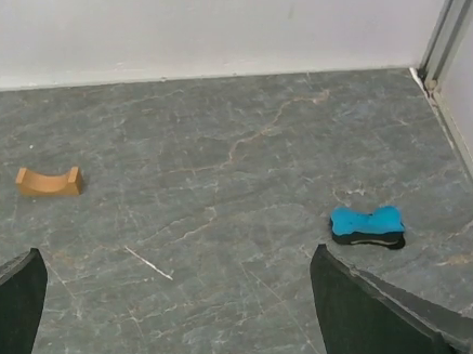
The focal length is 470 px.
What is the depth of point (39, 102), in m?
0.686
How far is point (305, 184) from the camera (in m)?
0.557
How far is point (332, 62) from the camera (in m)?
0.687
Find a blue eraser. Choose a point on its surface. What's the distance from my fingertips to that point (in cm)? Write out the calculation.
Where the fingertips would meet: pixel (177, 260), depth ≈ 15.0 cm
Blue eraser: pixel (368, 225), depth ≈ 49.0 cm
Ahead = object depth − fingertip depth = 49.0 − 15.0 = 34.0 cm
Right of the fingertips ≈ 19.7 cm
Down from the fingertips ≈ 0.2 cm
Distance = √(ahead² + right² + down²) = √(34.0² + 19.7² + 0.2²) = 39.3 cm
